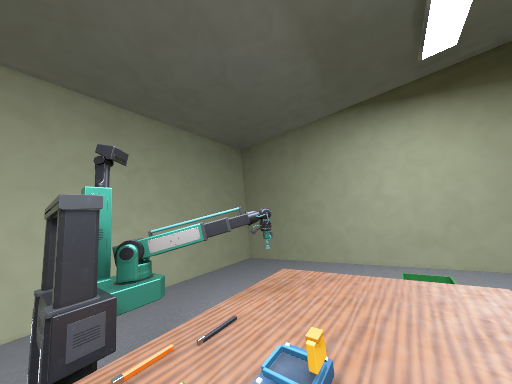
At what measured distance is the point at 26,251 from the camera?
233.8 centimetres

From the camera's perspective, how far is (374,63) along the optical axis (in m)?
2.999

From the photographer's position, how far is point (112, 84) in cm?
291.3

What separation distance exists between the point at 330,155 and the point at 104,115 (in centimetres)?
460.3

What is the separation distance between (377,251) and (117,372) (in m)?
4.331

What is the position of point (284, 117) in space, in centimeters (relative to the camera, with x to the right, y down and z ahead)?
(67.6, -176.7, 436.2)

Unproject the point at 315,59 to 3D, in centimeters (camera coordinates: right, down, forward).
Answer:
(91.0, -202.6, 281.1)

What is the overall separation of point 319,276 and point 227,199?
4476 millimetres

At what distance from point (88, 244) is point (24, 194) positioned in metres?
3.045

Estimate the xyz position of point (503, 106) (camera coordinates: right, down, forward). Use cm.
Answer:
(380.2, -131.3, 282.5)

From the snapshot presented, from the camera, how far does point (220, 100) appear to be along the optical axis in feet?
11.612

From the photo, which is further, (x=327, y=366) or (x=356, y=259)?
(x=356, y=259)

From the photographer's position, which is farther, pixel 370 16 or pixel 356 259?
pixel 356 259

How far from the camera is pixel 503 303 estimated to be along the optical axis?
0.560 m

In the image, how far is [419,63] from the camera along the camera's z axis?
3092mm

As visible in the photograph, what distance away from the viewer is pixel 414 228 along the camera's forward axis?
11.037 feet

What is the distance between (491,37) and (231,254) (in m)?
6.226

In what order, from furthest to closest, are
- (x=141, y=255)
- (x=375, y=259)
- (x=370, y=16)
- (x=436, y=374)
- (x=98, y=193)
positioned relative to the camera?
(x=375, y=259)
(x=370, y=16)
(x=98, y=193)
(x=141, y=255)
(x=436, y=374)

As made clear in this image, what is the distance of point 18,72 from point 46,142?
98.3 cm

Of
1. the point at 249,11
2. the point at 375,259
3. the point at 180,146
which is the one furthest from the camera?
the point at 180,146

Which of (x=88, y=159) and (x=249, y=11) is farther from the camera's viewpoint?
(x=88, y=159)

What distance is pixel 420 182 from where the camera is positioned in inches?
132.01

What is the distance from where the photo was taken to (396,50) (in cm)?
279.0
